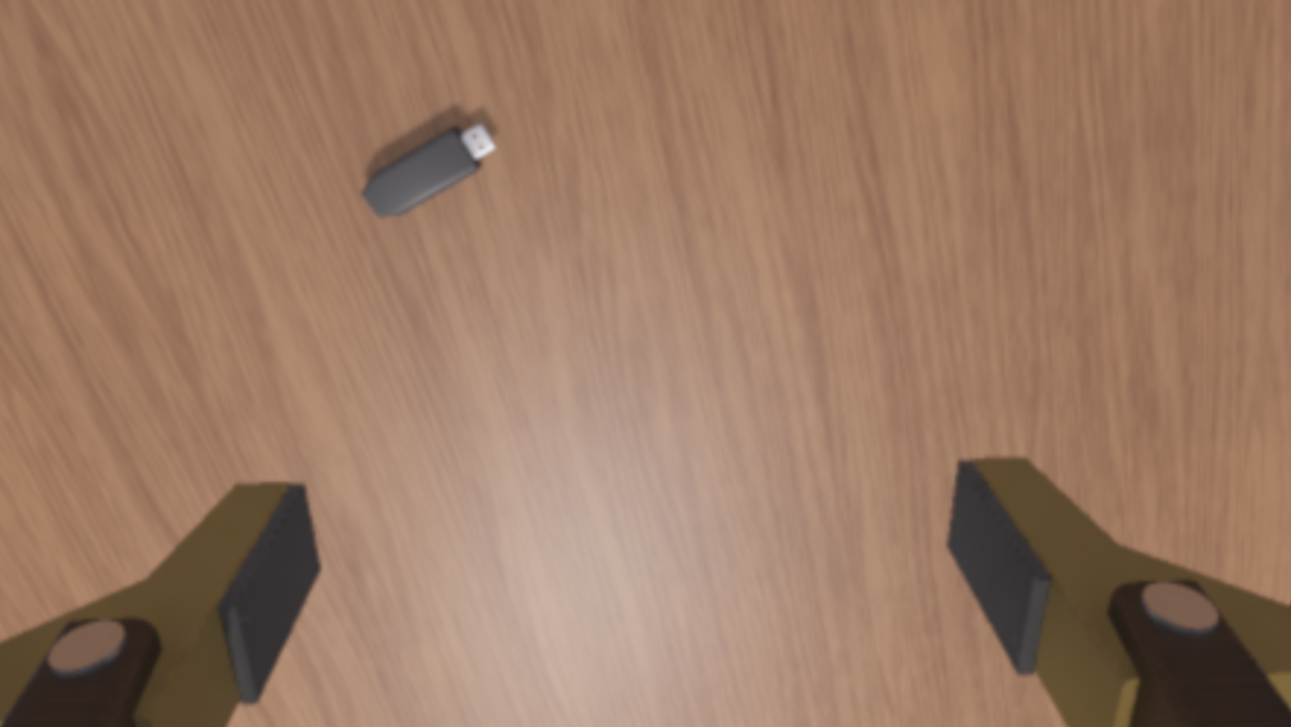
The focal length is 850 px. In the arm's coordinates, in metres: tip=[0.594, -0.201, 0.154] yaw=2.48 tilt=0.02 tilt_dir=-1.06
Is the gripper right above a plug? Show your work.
Plug: at (427, 170)
Spot straight below the gripper: (634, 152)
Gap right in the picture ≈ -0.059 m
Gap up in the picture ≈ -0.003 m
Picture right, in the arm's axes = (cos(yaw), sin(yaw)) = (cos(2.48), sin(2.48)) = (-0.789, 0.614)
Picture up, in the arm's axes = (-sin(yaw), cos(yaw)) = (-0.614, -0.789)
Move = gap right · picture right + gap up · picture up = -0.059 · (-0.789, 0.614) + (-0.003) · (-0.614, -0.789) = (0.048, -0.034) m
Target = tip + move = (0.594, -0.201) + (0.048, -0.034) = (0.642, -0.235) m
Length of the move = √(0.048² + (-0.034)²) = 0.059 m
Lined up (within 0.02 m)? 0.059 ≥ 0.02, so no
